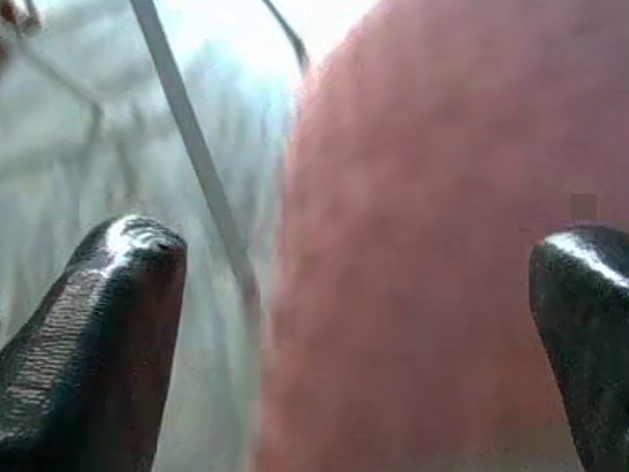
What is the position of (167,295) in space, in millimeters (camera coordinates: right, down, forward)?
(-21, 8, 94)

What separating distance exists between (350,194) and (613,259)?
12.7cm

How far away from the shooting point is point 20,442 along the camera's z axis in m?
0.058

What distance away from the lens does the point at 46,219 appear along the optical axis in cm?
95.1

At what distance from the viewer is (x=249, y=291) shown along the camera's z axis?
740 millimetres

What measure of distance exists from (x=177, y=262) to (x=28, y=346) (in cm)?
3.5

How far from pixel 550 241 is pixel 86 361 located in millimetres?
69

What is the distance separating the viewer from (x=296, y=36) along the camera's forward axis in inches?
37.15

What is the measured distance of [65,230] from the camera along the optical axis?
0.918 m

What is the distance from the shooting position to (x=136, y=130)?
980mm

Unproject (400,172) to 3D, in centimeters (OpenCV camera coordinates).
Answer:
(2.6, -2.0, 20.2)

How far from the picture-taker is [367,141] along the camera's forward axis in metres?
0.217

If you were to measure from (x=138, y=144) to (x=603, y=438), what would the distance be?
93.3 cm

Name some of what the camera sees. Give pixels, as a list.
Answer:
- pillow [557,206]

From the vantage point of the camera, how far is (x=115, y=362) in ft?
0.227
